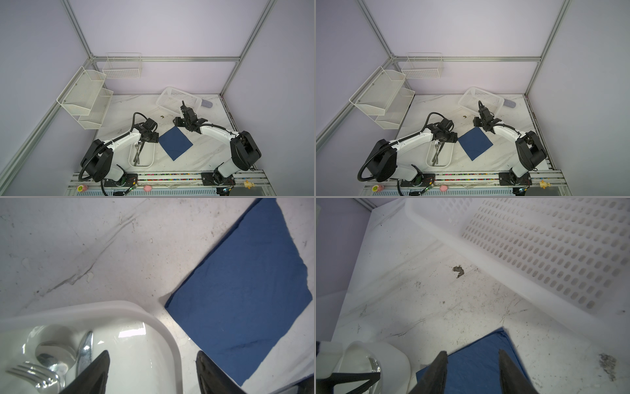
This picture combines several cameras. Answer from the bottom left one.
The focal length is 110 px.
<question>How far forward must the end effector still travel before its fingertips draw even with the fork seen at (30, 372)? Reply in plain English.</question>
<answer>The gripper's remaining advance to be level with the fork seen at (30, 372) is 0.5 in.</answer>
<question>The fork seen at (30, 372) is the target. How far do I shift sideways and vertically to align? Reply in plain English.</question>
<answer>You point straight at the fork seen at (30, 372) after moving 5.3 in to the left and 1.5 in down.</answer>
